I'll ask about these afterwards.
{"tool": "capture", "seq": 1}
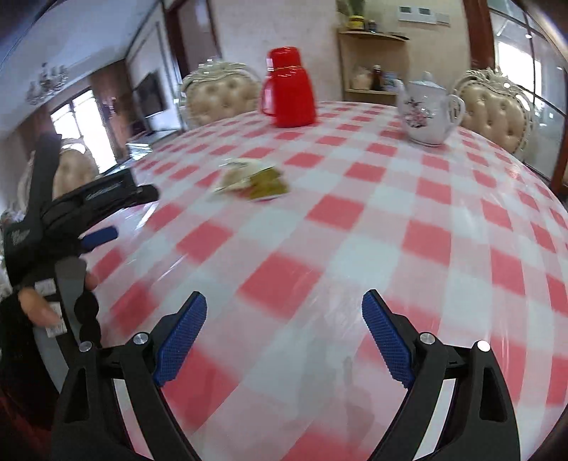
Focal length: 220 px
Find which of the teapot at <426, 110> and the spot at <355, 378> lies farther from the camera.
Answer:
The teapot at <426, 110>
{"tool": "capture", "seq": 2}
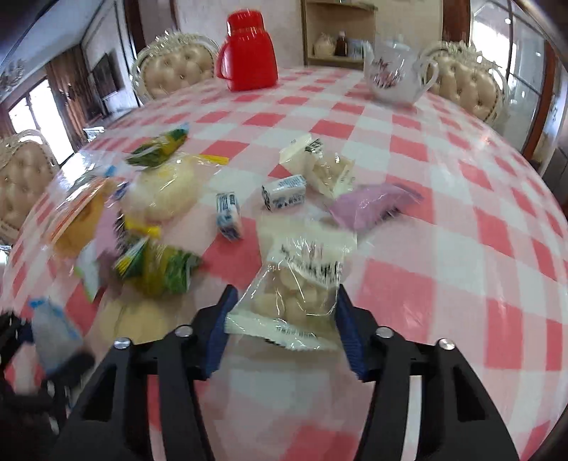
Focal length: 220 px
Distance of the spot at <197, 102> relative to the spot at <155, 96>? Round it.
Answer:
74 centimeters
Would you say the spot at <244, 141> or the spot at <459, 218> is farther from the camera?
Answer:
The spot at <244, 141>
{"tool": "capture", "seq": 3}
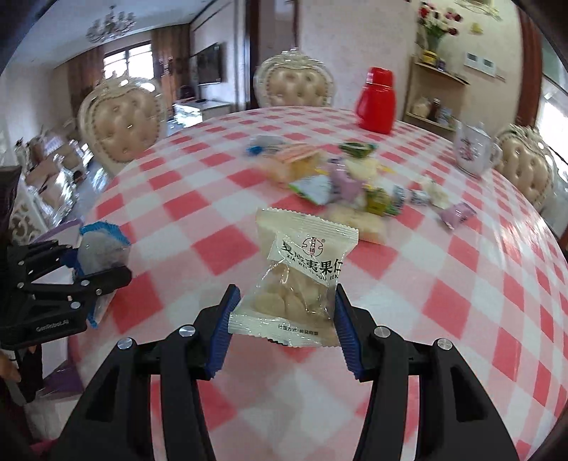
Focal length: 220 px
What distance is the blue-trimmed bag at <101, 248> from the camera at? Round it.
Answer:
13 centimeters
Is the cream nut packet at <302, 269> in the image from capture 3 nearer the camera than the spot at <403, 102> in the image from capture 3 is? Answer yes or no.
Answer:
Yes
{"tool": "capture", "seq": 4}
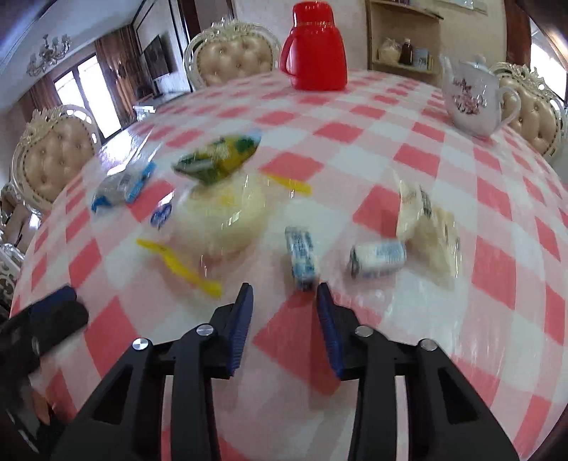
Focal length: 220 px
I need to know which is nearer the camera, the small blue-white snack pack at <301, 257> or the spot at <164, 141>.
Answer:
The small blue-white snack pack at <301, 257>
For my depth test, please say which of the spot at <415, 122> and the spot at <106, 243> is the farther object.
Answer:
The spot at <415, 122>
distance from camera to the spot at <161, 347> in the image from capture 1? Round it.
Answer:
7 centimeters
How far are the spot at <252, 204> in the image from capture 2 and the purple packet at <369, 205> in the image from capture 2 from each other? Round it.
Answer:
10 centimeters
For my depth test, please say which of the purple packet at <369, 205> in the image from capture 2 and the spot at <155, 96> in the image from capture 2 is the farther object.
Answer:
The spot at <155, 96> in the image from capture 2
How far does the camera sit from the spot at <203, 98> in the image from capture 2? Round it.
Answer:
46 centimeters
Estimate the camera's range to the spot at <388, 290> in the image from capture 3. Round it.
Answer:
19 centimeters
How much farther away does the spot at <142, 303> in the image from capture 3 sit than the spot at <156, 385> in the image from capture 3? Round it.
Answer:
5 centimeters
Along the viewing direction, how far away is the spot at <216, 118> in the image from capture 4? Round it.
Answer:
35 centimeters
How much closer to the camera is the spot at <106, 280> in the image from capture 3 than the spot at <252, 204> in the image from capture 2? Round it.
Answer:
6 centimeters
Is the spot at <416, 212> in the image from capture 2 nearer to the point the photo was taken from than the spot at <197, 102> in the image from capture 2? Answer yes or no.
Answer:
Yes
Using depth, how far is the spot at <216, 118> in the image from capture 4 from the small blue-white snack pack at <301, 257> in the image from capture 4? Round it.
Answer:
36 centimeters
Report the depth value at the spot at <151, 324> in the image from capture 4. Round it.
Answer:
12 centimeters
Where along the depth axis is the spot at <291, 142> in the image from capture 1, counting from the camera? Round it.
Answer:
45 centimeters
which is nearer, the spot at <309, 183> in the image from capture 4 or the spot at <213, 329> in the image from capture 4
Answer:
The spot at <213, 329> in the image from capture 4
